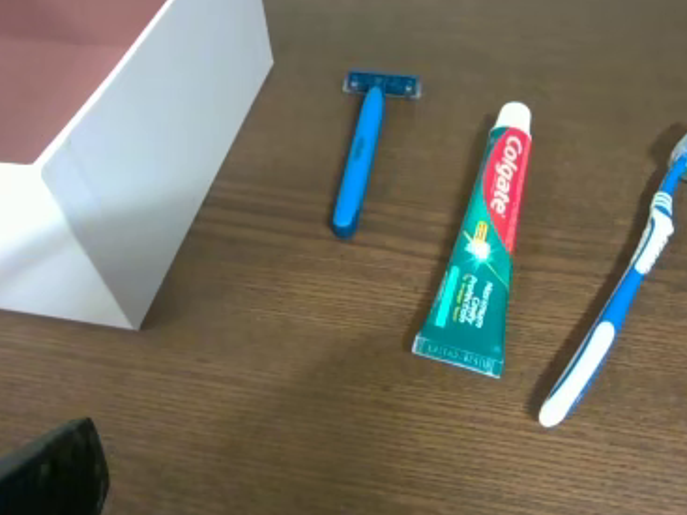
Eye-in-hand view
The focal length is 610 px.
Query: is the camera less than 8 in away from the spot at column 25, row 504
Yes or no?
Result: yes
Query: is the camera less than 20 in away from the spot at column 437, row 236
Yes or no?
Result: yes
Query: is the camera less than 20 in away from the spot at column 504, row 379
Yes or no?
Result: yes
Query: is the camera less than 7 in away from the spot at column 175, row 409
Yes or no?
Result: no
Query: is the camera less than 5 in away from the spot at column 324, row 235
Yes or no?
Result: no
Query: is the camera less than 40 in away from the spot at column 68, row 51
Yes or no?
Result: yes
